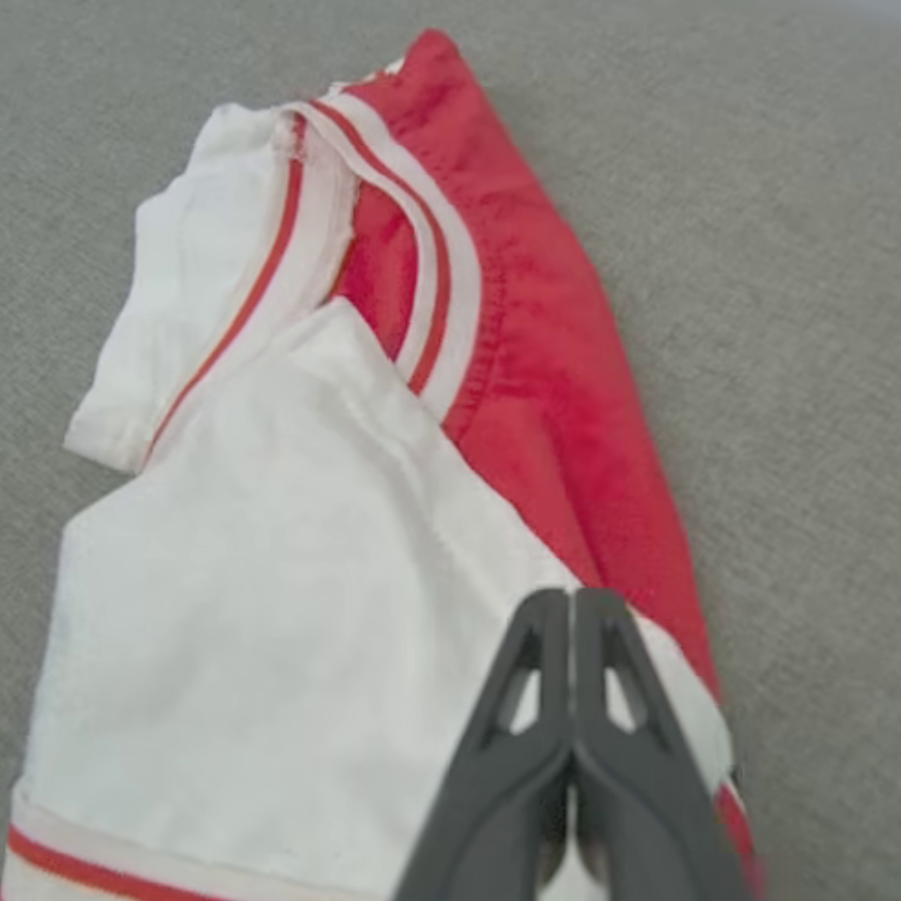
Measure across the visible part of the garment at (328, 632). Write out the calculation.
True size ~ 12.4 cm
Opposite edges: (36, 697), (685, 553)
Size in the image = sqrt((685 - 36)**2 + (697 - 553)**2) = 665 px
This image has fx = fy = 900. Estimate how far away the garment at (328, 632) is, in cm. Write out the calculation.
Distance from the camera = focal length * true size / size in the image = 900 * 12.4 / 665 = 16.8 cm
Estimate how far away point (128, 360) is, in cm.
23.0
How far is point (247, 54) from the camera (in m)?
0.307
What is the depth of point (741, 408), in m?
0.213
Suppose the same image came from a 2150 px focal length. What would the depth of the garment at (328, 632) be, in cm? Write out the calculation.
Distance from the camera = focal length * true size / size in the image = 2150 * 12.4 / 665 = 40.1 cm
